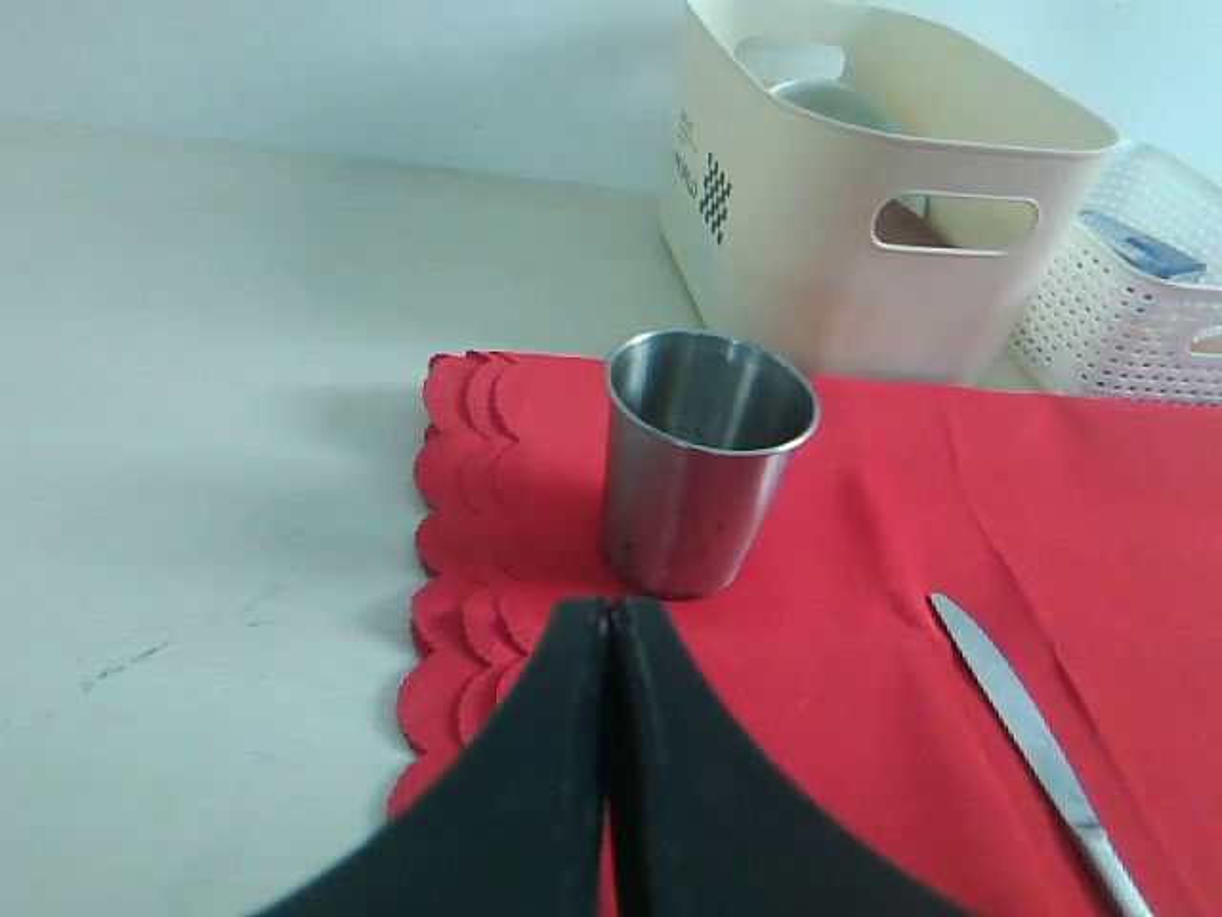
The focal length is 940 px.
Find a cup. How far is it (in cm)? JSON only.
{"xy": [707, 459], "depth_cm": 29.7}
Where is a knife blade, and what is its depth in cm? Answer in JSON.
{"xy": [1041, 736], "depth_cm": 32.7}
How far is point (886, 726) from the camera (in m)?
0.32
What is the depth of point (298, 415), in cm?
41.5
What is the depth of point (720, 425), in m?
0.36
